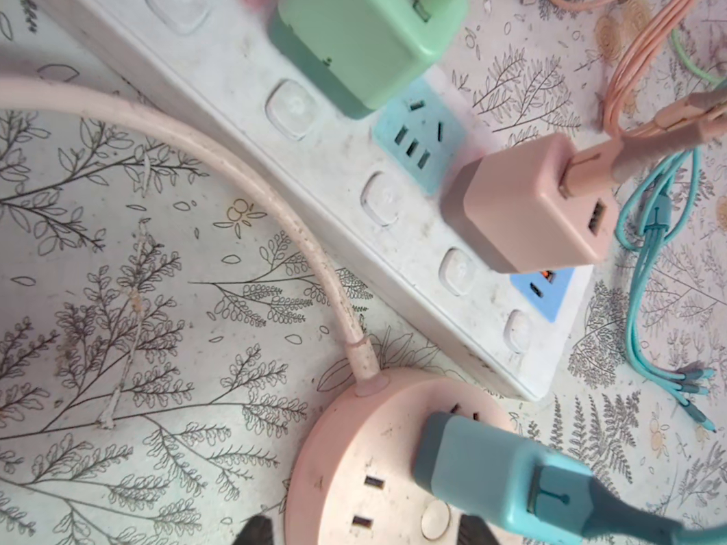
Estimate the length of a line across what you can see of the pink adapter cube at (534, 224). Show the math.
Physical span ≈ 4.3 cm
Endpoints: (509, 148), (550, 269)
Apparent span = √((550 − 509)² + (269 − 148)²) = 128 px
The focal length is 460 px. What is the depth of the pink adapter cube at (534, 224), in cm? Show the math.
Depth = focal length × physical span / apparent span = 460 × 4.3 / 128 = 15.5 cm
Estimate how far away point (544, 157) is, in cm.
14.4
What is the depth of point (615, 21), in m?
0.30
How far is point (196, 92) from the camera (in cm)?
13.4
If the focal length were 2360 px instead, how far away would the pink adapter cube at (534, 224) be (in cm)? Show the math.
Depth = focal length × physical span / apparent span = 2360 × 4.3 / 128 = 79.3 cm
